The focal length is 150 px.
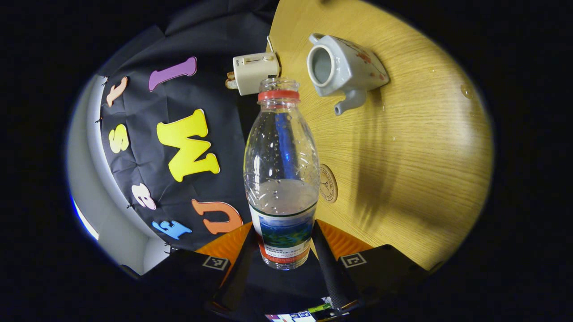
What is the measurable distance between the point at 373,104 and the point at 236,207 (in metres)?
0.768

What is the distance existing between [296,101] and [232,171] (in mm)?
627

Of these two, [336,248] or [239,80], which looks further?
[239,80]

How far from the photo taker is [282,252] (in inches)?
4.26

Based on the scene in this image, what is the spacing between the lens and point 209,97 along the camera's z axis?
542 millimetres

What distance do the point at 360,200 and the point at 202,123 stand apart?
0.695 meters

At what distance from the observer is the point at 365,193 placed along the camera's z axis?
192 mm

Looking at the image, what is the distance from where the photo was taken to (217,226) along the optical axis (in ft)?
2.409

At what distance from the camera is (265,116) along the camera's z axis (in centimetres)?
9.5

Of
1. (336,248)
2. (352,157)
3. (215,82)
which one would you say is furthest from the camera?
(215,82)

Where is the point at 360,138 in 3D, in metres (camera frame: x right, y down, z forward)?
(0.106, -0.042, 0.179)

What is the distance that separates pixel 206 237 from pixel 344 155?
1006 mm

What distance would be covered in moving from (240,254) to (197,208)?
0.809 m

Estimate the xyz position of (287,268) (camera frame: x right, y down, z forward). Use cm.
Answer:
(0.2, 12.6, 11.6)

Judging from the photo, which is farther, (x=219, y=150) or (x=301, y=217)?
(x=219, y=150)

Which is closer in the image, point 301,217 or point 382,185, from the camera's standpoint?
point 301,217

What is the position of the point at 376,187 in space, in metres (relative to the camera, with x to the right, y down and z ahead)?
(0.126, 0.035, 0.166)

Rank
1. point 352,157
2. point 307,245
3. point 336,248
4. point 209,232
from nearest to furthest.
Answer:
point 336,248, point 307,245, point 352,157, point 209,232

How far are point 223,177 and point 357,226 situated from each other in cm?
62.7

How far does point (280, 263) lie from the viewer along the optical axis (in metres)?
0.113

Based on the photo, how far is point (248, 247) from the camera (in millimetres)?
96

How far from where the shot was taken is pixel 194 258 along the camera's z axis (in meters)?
0.057

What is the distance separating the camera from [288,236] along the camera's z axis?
0.102 m
